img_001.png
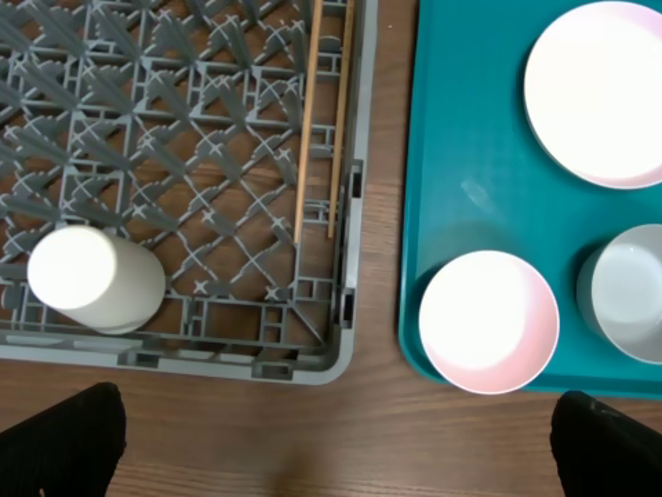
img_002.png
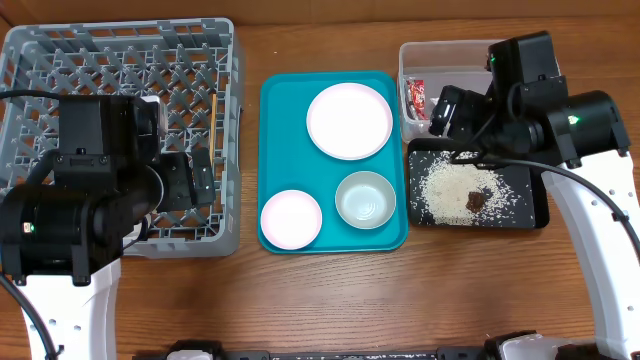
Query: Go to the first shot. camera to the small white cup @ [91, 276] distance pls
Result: roughly 11 inches
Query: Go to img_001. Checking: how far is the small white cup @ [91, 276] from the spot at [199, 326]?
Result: roughly 5 inches
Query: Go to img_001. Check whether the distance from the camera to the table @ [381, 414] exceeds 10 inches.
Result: yes
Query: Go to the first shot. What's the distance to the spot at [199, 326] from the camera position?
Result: roughly 16 inches
